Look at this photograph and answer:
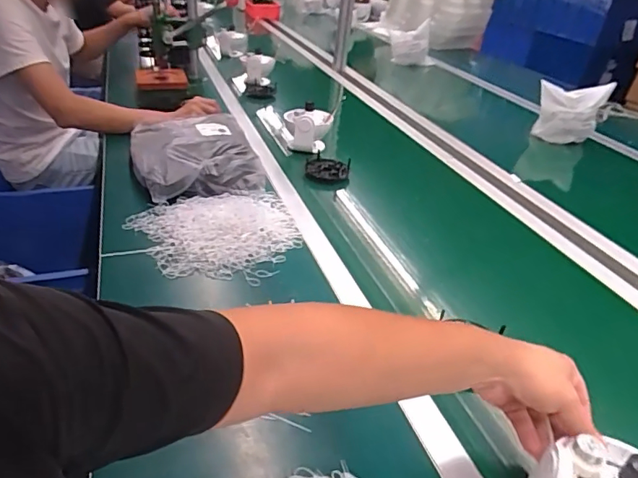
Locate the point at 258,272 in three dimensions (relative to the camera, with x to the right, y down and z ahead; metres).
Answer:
(-0.097, 0.053, 0.759)

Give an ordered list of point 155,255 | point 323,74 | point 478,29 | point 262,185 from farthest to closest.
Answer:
point 478,29 → point 323,74 → point 262,185 → point 155,255

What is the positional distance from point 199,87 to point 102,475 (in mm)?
1187

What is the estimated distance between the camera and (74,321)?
0.247 metres

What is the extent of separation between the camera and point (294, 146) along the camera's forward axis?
46.91 inches

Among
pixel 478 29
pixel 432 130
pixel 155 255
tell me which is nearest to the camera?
pixel 155 255

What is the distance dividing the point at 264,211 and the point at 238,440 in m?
0.464

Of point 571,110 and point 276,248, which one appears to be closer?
point 276,248

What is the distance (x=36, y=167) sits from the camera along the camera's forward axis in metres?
1.279

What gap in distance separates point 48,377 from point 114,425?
66 mm

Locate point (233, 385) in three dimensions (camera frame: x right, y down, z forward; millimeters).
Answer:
(-60, 100, 328)

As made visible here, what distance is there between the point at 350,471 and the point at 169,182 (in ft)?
2.033

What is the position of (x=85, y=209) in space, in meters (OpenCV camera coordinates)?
(-0.634, -0.080, 1.264)

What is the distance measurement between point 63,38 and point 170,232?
32.58 inches

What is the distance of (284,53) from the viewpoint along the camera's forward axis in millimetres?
2007

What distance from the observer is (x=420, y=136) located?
1.438m

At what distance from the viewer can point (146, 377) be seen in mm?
275

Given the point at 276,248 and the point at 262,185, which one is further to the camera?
the point at 262,185

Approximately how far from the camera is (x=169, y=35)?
1315 millimetres

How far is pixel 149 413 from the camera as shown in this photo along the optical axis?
0.285 m

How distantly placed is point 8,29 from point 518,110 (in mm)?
2064

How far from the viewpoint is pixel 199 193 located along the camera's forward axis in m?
0.941

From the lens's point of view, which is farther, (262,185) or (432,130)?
(432,130)
